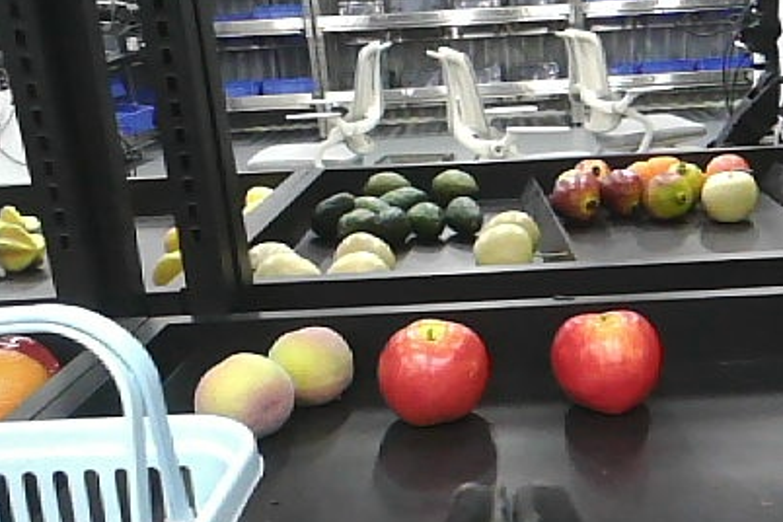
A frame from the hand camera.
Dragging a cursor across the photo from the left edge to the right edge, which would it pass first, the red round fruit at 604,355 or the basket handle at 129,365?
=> The basket handle.
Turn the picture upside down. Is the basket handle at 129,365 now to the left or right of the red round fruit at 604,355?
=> Right.
